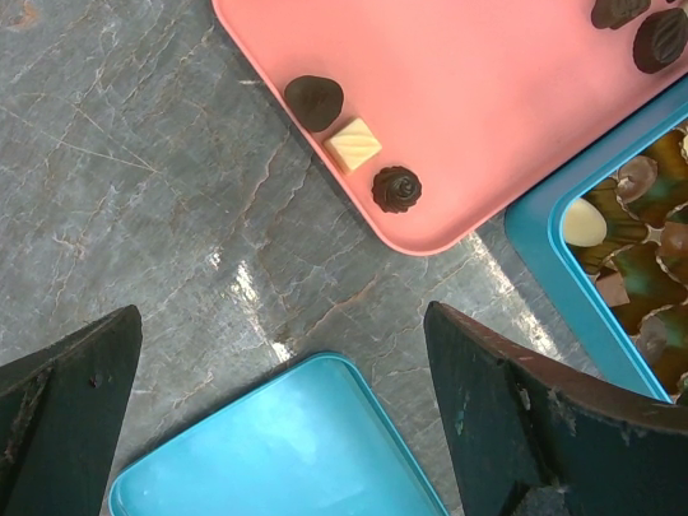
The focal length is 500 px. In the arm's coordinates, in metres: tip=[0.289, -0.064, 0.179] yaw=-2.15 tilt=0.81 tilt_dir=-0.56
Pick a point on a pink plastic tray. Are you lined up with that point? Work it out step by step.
Pink plastic tray: at (468, 54)
Going straight down, the gripper lands at: (289, 263)
Gap right in the image ≈ 0.109 m
Gap up in the image ≈ 0.129 m
Image right, in the arm's axes = (cos(yaw), sin(yaw)) = (cos(-2.15), sin(-2.15)) = (-0.547, -0.837)
Image up, in the arm's axes = (-sin(yaw), cos(yaw)) = (0.837, -0.547)
Move = gap right × image right + gap up × image up = 0.109 × (-0.547, -0.837) + 0.129 × (0.837, -0.547) = (0.048, -0.162) m
Goal = tip + move = (0.289, -0.064) + (0.048, -0.162) = (0.337, -0.226) m
Length of the move = √(0.048² + (-0.162)²) = 0.169 m
Lined up (within 0.02 m)? 0.169 ≥ 0.02, so no
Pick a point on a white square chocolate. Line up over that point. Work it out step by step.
White square chocolate: at (354, 143)
Going straight down, the gripper lands at: (289, 263)
Gap right in the image ≈ 0.039 m
Gap up in the image ≈ 0.072 m
Image right, in the arm's axes = (cos(yaw), sin(yaw)) = (cos(-2.15), sin(-2.15)) = (-0.547, -0.837)
Image up, in the arm's axes = (-sin(yaw), cos(yaw)) = (0.837, -0.547)
Move = gap right × image right + gap up × image up = 0.039 × (-0.547, -0.837) + 0.072 × (0.837, -0.547) = (0.039, -0.072) m
Goal = tip + move = (0.289, -0.064) + (0.039, -0.072) = (0.328, -0.136) m
Length of the move = √(0.039² + (-0.072)²) = 0.082 m
Lined up already (within 0.02 m)? 0.082 ≥ 0.02, so no
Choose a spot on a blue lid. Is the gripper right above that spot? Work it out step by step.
Blue lid: at (301, 470)
Going straight down, the gripper lands at: (289, 263)
Gap right in the image ≈ 0.007 m
Gap up in the image ≈ -0.139 m
Image right, in the arm's axes = (cos(yaw), sin(yaw)) = (cos(-2.15), sin(-2.15)) = (-0.547, -0.837)
Image up, in the arm's axes = (-sin(yaw), cos(yaw)) = (0.837, -0.547)
Move = gap right × image right + gap up × image up = 0.007 × (-0.547, -0.837) + (-0.139) × (0.837, -0.547) = (-0.120, 0.070) m
Goal = tip + move = (0.289, -0.064) + (-0.120, 0.070) = (0.169, 0.006) m
Length of the move = √((-0.120)² + 0.070²) = 0.139 m
Lined up (within 0.02 m)? 0.139 ≥ 0.02, so no
